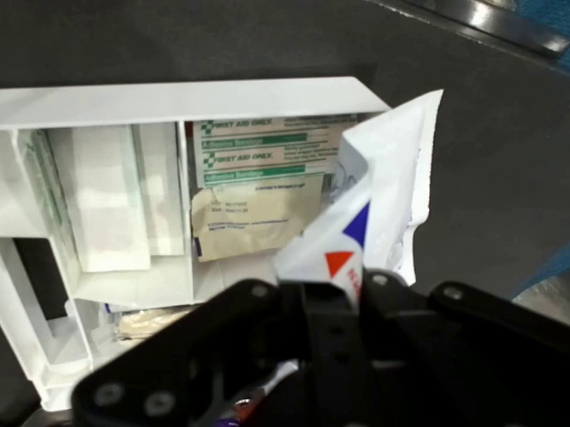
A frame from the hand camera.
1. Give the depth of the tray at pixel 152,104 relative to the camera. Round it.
19 cm.
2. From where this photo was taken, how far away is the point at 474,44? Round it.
24 cm.
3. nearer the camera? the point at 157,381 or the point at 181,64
The point at 157,381.
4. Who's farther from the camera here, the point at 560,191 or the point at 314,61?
The point at 560,191.
